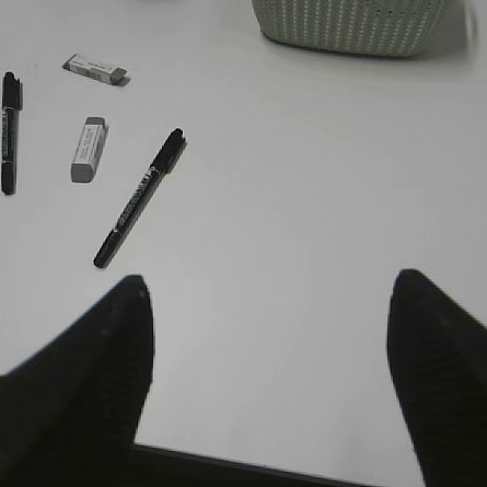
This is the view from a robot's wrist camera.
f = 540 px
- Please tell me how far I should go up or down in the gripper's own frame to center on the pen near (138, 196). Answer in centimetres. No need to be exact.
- down: 9 centimetres
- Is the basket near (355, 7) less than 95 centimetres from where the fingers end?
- yes
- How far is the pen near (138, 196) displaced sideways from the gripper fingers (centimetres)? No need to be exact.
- left: 10 centimetres
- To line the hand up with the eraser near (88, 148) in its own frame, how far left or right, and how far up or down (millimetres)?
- left: 142 millimetres, down: 63 millimetres
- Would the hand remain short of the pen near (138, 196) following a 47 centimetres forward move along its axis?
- no
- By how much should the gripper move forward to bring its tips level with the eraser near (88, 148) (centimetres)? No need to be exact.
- 31 centimetres
